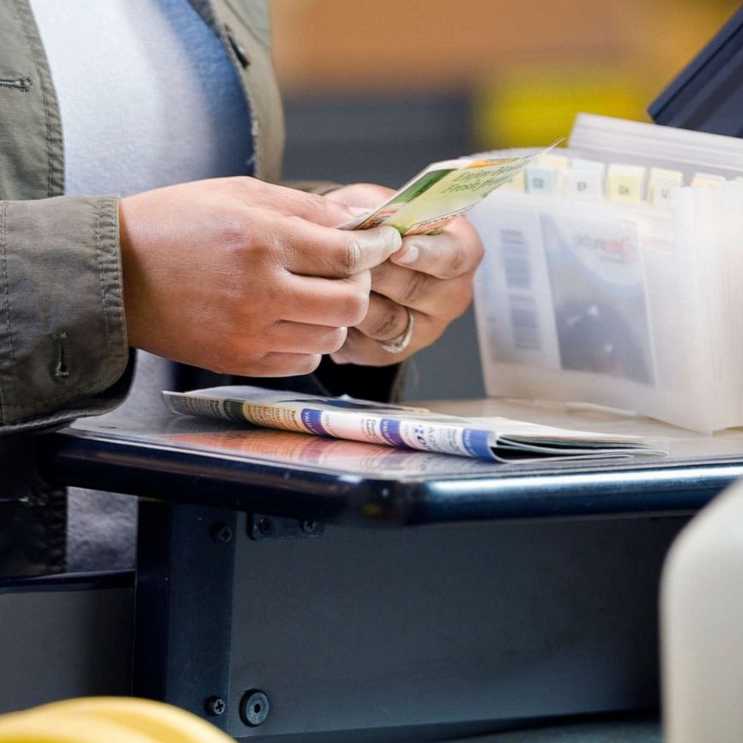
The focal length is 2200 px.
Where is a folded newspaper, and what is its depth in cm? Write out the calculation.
Position in the image: (401, 424)
Endpoints: (163, 395), (661, 452)
Size in the image = sqrt((661 - 163)^2 + (452 - 395)^2) = 501 px
Actual size ≈ 24.7 cm
Depth = focal length * actual size / size in the image = 2200 * 24.7 / 501 = 108.5 cm
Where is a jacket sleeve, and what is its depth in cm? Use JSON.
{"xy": [27, 315], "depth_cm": 119.1}
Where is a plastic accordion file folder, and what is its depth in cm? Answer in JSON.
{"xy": [662, 271], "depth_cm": 125.3}
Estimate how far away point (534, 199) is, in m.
1.331
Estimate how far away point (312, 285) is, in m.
1.206
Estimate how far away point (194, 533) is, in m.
1.079
